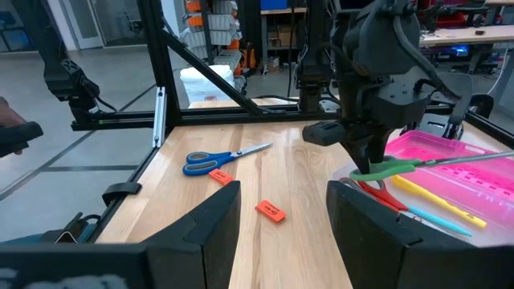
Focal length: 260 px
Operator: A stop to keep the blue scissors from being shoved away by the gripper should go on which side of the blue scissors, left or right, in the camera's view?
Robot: left
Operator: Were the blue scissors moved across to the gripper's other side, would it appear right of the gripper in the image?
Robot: yes
